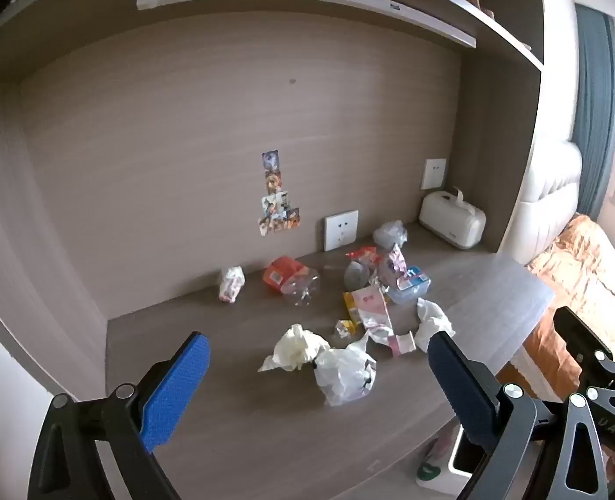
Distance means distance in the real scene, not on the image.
Q1. Pixel (269, 369) is how far from pixel (544, 320)?
A1. Somewhere around 99.5 centimeters.

Q2. Which is closest to the camera between pixel (281, 349) and pixel (343, 181)?
A2. That would be pixel (281, 349).

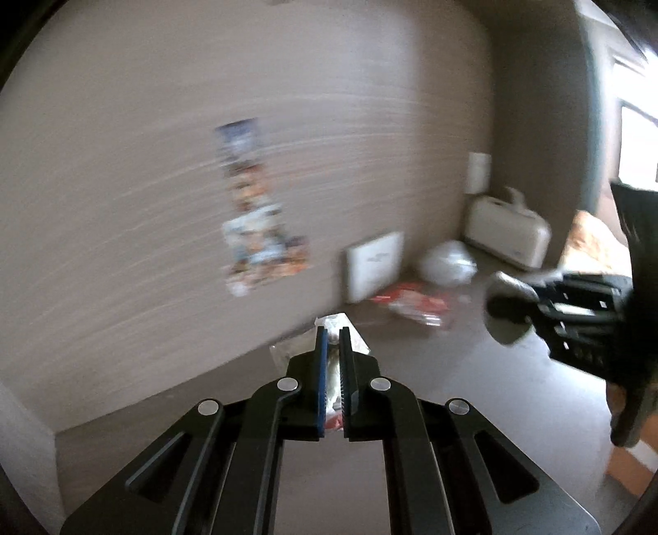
Q3. Pixel (388, 302) is how far from pixel (424, 249)?
A3. Somewhere around 15.4 centimeters.

Q4. Which is closest to the camera between pixel (202, 101) and pixel (281, 412)?
A4. That would be pixel (281, 412).

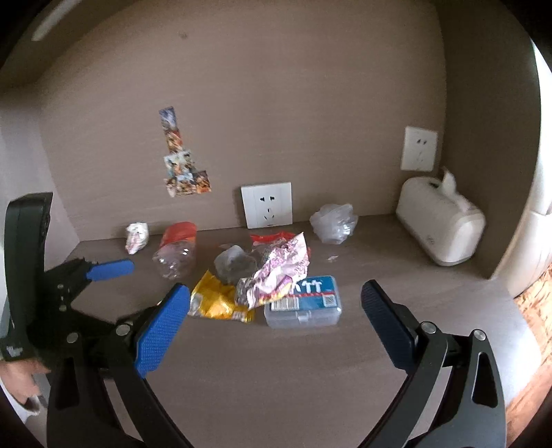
Q5. Pixel (203, 105) is how far from pixel (356, 243)?
A5. Somewhere around 33.4 centimeters.

Q6. Which is closest to the camera between pixel (356, 243) and pixel (413, 287)?
A6. That would be pixel (413, 287).

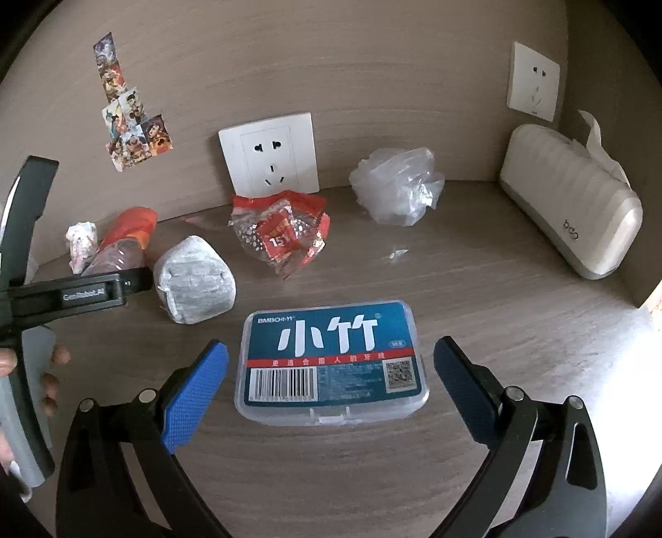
Q7. Pixel (349, 92) is how far from pixel (303, 347)?
A7. Somewhere around 20.6 centimeters.

Q8. Which is closest to the camera between pixel (400, 126) and pixel (501, 253)?
A8. That would be pixel (501, 253).

